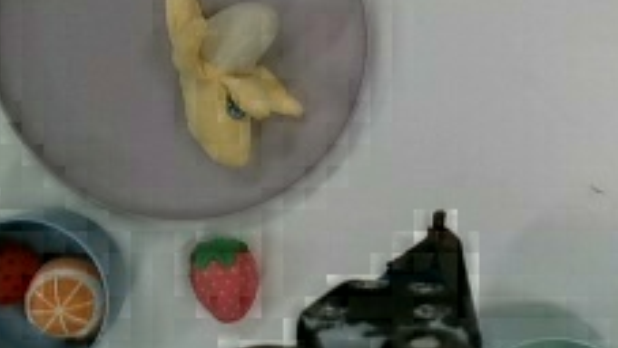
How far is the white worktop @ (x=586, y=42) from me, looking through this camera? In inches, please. 20.2
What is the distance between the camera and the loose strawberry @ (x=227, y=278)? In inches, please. 20.7
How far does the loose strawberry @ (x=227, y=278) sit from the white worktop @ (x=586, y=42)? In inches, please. 10.6
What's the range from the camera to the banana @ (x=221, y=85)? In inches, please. 20.1
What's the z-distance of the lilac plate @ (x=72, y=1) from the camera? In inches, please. 21.6
